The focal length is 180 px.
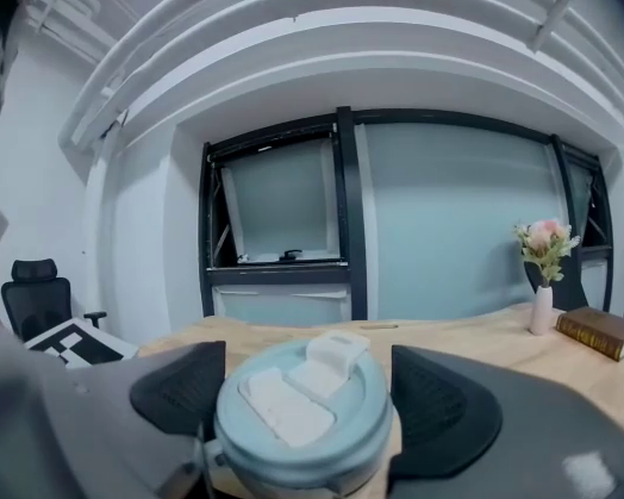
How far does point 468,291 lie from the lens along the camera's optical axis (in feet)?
2.707

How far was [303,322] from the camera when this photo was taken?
3.263ft

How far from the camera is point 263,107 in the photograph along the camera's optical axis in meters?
0.844

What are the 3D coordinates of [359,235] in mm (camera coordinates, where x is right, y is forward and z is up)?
(226, 847, 70)

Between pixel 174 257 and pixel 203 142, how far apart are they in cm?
82.0

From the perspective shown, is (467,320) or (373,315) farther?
(373,315)

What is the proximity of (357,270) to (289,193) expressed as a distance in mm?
687

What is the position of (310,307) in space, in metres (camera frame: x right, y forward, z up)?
(-0.009, 0.986, -0.332)

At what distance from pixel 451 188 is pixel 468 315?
28.91 inches

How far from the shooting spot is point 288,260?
1.261 meters

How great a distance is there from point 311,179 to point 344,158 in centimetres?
30.4

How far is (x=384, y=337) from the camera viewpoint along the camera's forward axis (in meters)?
0.474

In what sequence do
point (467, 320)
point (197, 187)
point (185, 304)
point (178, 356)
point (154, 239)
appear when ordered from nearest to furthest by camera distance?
1. point (178, 356)
2. point (467, 320)
3. point (154, 239)
4. point (185, 304)
5. point (197, 187)

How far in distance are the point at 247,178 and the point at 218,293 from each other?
83.2 centimetres

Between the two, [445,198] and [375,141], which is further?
[375,141]

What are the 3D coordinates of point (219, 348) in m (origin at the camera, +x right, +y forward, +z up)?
(-0.046, 0.077, -0.050)

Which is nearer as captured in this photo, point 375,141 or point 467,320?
point 467,320

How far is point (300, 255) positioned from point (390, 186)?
0.722m

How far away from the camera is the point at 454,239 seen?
0.854 meters

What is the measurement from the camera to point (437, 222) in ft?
2.879

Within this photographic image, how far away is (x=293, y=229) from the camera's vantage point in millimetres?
1228

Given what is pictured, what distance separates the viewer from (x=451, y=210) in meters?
0.860

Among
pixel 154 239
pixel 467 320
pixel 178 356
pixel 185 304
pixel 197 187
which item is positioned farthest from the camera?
pixel 197 187
